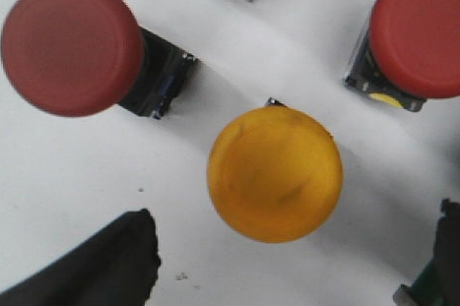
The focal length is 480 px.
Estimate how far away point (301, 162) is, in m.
0.132
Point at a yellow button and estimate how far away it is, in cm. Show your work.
Pixel: (276, 167)
Opposite edges: (274, 106), (274, 242)
Apparent span = 242 - 106 = 136 px
True span ~ 3.8 cm
Distance from the camera = focal length * true span / apparent span = 480 * 3.8 / 136 = 13.4 cm
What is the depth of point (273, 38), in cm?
20.6
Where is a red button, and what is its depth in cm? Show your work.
Pixel: (72, 39)
Opposite edges: (1, 47), (143, 47)
Apparent span = 143 - 1 = 142 px
True span ~ 3.7 cm
Distance from the camera = focal length * true span / apparent span = 480 * 3.7 / 142 = 12.5 cm
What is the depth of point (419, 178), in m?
0.208
